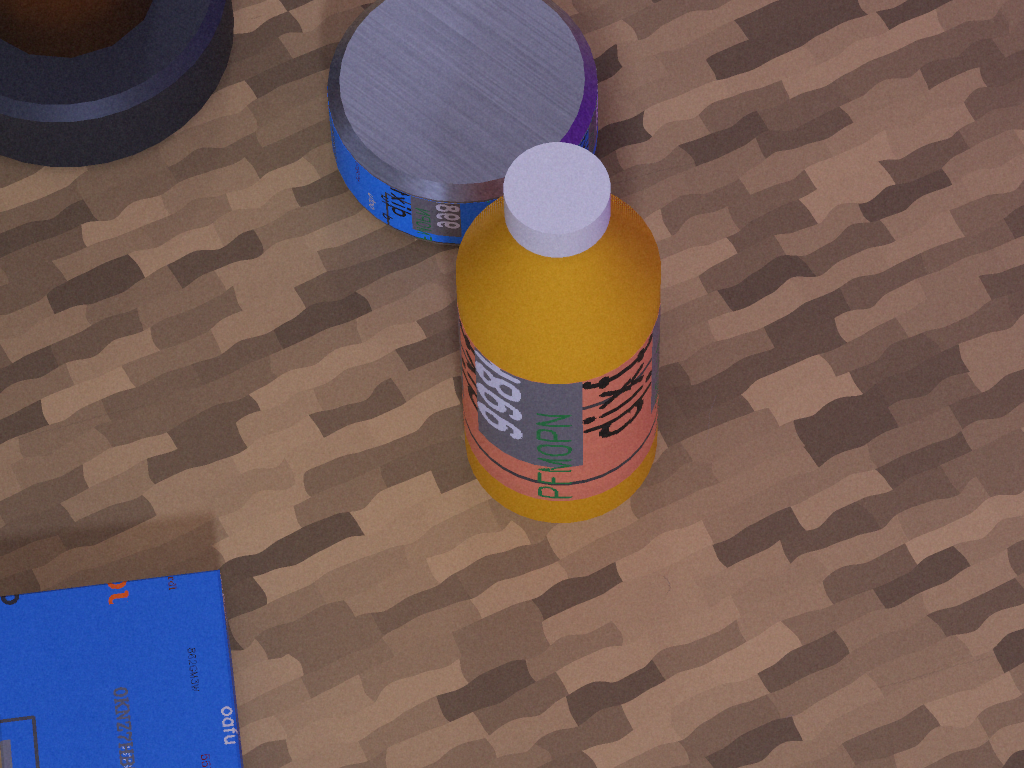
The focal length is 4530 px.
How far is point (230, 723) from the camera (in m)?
1.321
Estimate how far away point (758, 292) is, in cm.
142.0
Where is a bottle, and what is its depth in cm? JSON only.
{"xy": [559, 340], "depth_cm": 128.8}
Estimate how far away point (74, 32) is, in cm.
141.4
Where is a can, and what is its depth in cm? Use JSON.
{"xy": [453, 104], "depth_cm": 141.4}
